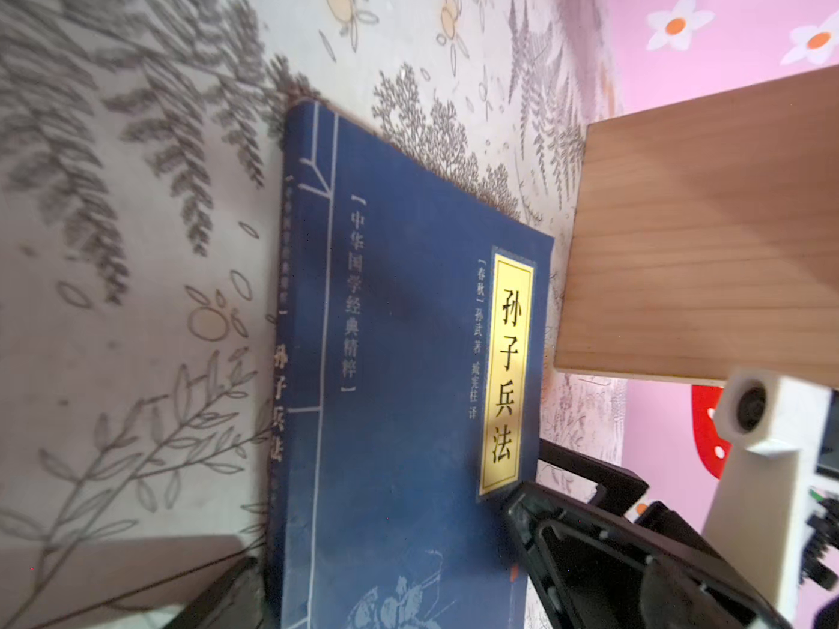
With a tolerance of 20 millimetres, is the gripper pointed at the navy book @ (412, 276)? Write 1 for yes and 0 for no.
0

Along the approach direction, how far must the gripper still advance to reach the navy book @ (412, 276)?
Approximately 6.1 centimetres

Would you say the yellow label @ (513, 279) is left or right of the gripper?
Right

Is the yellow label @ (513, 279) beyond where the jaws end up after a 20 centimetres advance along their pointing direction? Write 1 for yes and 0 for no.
0

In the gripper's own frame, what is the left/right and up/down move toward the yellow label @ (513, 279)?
2.8 centimetres right, then 3.5 centimetres up

